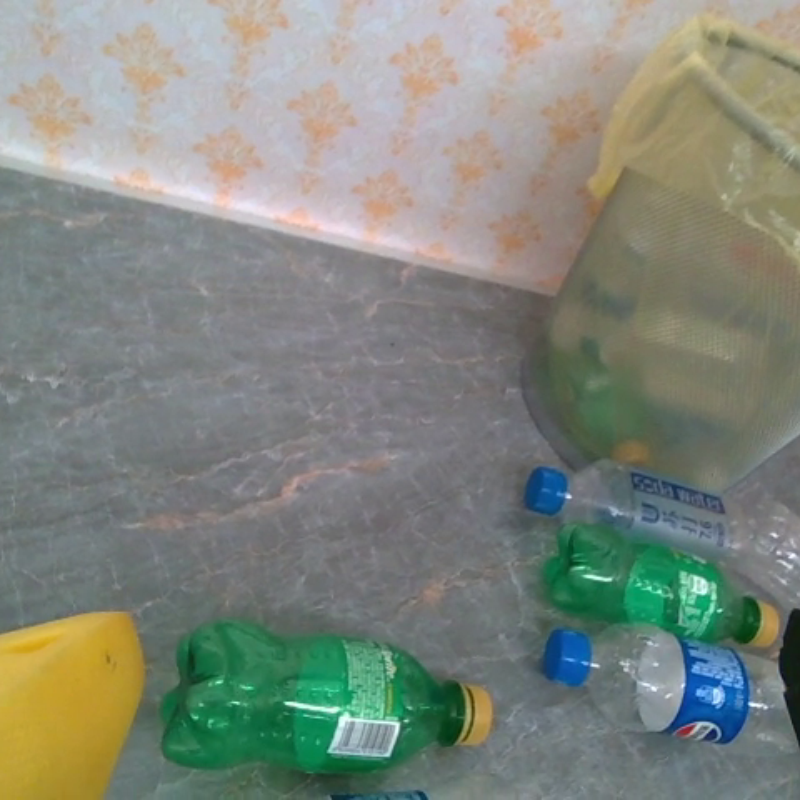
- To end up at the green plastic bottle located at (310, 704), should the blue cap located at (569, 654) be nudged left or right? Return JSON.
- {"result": "left"}
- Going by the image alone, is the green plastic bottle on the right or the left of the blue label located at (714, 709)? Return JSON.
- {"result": "left"}
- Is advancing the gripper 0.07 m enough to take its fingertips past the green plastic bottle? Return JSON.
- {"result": false}
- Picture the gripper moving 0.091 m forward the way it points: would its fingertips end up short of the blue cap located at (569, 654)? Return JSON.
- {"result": true}
